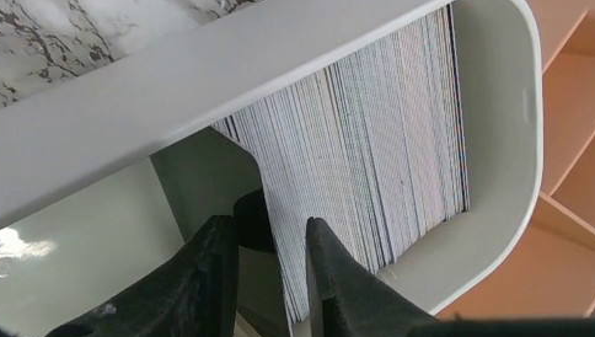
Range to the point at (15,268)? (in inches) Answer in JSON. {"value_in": 6.9}
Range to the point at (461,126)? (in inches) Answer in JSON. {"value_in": 7.2}
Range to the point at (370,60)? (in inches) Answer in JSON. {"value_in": 6.2}
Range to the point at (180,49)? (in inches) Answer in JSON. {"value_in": 6.4}
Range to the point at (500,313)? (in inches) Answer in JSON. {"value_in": 9.7}
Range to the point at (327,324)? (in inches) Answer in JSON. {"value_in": 3.2}
